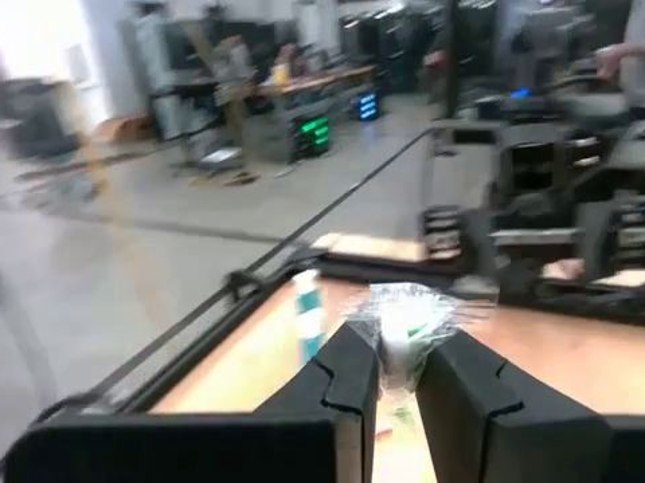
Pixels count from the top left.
In the actual world, the wrapped toothbrush seen at (391,352) is how far from the point at (81,219)? Report lengths in m. Tell me briefly.
Answer:
4.54 m or so.
Range to the wrapped toothbrush seen at (391,352)? Report lengths in m. Tell me briefly.
Answer:
Depth: 0.09 m.
Depth estimate for the point at (225,321), please. Report lengths in m. Answer in a sentence.
Answer:
It's 0.62 m away.
Measure how far the point at (350,167) and the point at (47,317) are from each other. Report lengths in m. Tell me briefly.
Answer:
Around 3.24 m.
Tell me how far into the scene the point at (78,263) sits, measured from the camera. Report lengths in m. Tell me briefly.
Answer:
Maybe 3.15 m.
Find the depth of the point at (7,55). Report lengths in m. Answer in a sentence.
Answer:
I'd estimate 4.64 m.
Please report the distance between the lens and the point at (350,167). Report lengths in m. Tell me briefly.
Answer:
Approximately 4.87 m.
